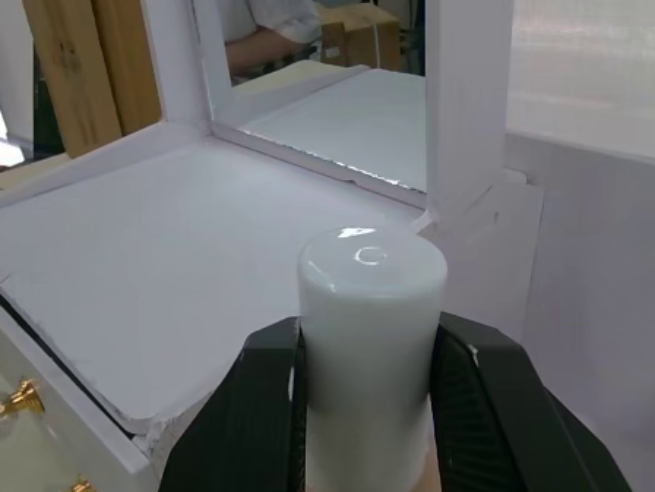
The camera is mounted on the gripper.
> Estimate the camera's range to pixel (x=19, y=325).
19.0 cm
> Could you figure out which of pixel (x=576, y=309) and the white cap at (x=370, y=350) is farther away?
Pixel (x=576, y=309)
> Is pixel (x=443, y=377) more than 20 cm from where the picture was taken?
No
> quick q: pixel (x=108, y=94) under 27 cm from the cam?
No
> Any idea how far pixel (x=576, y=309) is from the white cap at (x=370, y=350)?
16.9 cm
